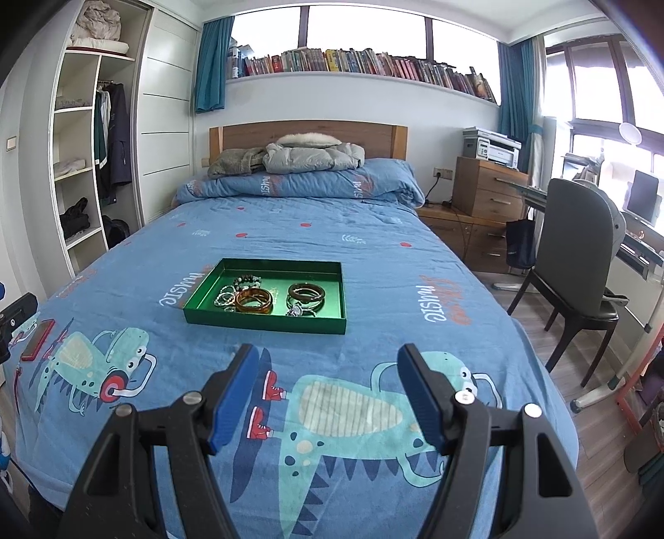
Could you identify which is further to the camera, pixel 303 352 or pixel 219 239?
pixel 219 239

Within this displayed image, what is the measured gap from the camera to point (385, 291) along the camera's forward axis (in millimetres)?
562

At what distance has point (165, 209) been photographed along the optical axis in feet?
5.22

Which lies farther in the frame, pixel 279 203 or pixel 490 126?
pixel 490 126

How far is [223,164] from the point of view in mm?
1377

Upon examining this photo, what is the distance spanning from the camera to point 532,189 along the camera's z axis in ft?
3.49

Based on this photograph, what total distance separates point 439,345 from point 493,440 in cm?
37.3

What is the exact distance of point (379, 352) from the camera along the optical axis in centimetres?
39.4

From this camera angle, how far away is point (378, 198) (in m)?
1.45

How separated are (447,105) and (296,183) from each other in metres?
1.42

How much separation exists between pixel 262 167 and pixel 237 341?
52.91 inches

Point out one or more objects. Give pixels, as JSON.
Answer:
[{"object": "red phone", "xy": [38, 339]}, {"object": "beaded bracelet", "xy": [247, 281]}, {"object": "dark brown bangle", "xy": [306, 291]}, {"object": "amber bangle", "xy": [254, 301]}, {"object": "grey chair", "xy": [581, 265]}]

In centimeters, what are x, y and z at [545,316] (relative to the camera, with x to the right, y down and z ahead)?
(150.0, 26.1, 127.9)

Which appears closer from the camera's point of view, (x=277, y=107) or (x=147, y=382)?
(x=147, y=382)

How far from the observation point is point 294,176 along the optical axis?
1.41m

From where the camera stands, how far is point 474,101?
4.793 feet

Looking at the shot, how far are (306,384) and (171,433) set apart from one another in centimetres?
30.1

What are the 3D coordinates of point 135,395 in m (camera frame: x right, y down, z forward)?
(-0.300, 0.181, 0.278)
